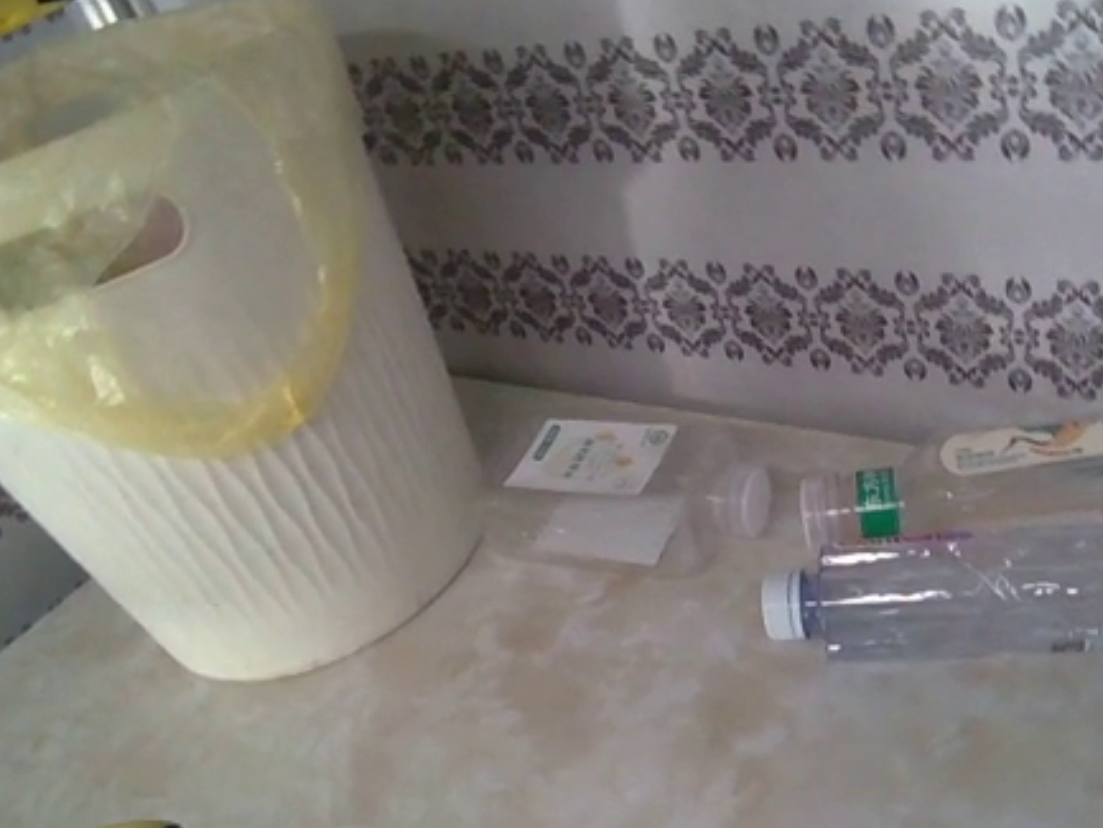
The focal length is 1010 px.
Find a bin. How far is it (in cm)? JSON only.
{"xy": [199, 454], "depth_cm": 45.1}
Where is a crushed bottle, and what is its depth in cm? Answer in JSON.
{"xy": [594, 495], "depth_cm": 54.0}
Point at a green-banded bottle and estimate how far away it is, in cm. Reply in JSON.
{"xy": [966, 482], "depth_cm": 47.5}
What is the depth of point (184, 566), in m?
0.50
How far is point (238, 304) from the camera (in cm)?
42.6
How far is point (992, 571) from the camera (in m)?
0.45
